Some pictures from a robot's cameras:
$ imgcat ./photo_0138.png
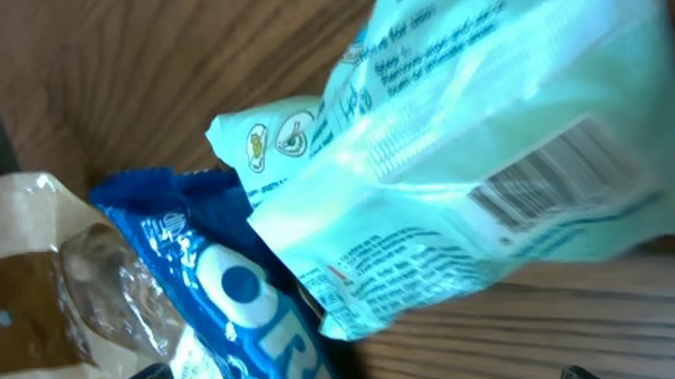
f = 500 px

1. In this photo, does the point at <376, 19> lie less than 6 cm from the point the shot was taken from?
No.
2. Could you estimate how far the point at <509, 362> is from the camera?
Around 14.0 cm.
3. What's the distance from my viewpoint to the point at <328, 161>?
Around 9.8 cm.
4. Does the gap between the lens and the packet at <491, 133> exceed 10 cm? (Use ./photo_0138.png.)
No.
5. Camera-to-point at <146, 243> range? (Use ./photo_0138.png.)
Around 16.2 cm.
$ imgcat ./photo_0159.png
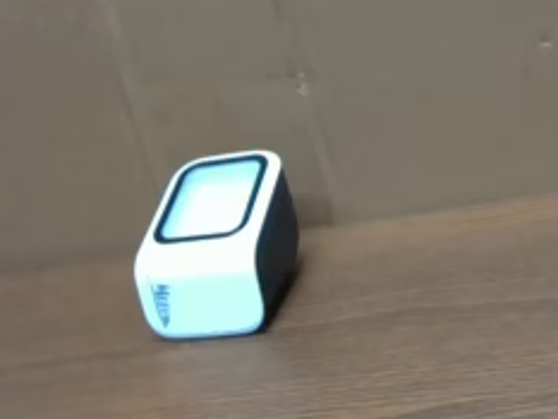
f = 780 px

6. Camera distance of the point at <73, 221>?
Around 75.9 cm.
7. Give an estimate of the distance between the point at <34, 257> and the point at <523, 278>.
Around 48.3 cm.
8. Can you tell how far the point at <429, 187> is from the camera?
Around 65.5 cm.
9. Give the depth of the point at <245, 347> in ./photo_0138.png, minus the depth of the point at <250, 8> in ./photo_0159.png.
-48.3 cm.
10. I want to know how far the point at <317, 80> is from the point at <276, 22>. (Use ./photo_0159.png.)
Around 5.5 cm.
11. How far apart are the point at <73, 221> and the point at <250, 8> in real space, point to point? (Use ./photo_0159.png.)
Around 26.7 cm.
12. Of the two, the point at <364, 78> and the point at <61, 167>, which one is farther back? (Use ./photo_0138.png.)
The point at <61, 167>.
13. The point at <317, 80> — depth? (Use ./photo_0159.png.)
Around 64.7 cm.
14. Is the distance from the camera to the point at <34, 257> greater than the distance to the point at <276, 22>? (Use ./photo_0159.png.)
Yes.
